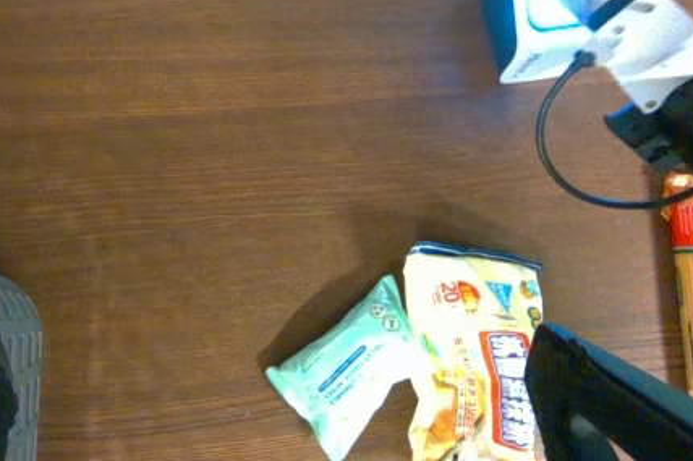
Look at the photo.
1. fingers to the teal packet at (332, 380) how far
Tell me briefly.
The teal packet at (332, 380) lies roughly 347 mm from the fingertips.
